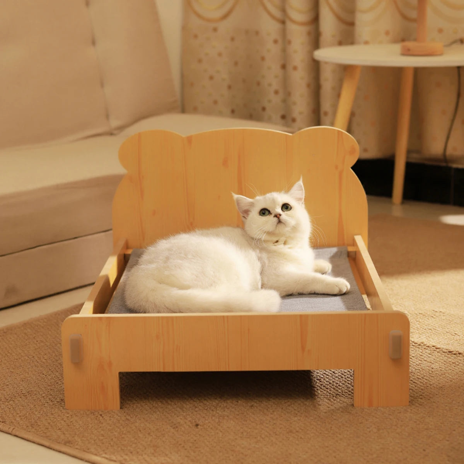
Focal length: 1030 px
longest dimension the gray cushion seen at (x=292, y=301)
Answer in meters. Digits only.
0.39
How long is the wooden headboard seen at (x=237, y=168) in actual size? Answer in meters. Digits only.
0.43
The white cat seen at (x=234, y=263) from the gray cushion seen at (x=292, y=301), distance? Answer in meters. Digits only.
0.11
